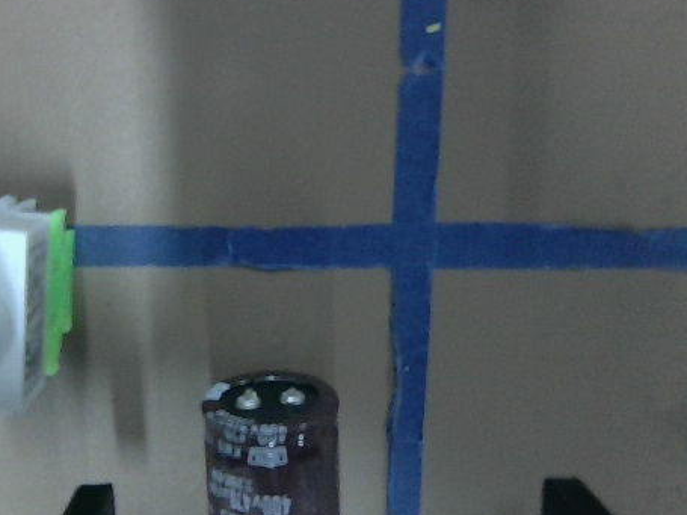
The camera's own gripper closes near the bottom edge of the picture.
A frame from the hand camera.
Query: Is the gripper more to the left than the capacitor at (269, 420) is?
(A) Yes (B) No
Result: B
